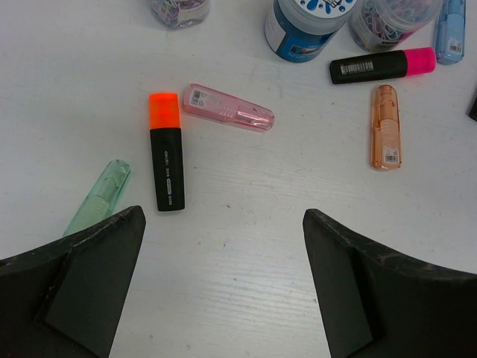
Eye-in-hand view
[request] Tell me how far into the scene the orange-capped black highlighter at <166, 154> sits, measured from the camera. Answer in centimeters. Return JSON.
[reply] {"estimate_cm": 25.6}
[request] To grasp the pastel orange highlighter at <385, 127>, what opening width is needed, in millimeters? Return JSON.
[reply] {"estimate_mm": 26}
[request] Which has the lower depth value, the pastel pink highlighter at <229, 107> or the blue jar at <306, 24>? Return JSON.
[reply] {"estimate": "blue jar"}
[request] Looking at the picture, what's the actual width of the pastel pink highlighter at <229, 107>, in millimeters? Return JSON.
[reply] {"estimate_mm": 25}
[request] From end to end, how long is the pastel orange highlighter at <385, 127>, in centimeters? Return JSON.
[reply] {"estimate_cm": 8.6}
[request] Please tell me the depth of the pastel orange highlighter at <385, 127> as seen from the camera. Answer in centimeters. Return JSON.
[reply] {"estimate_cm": 28.3}
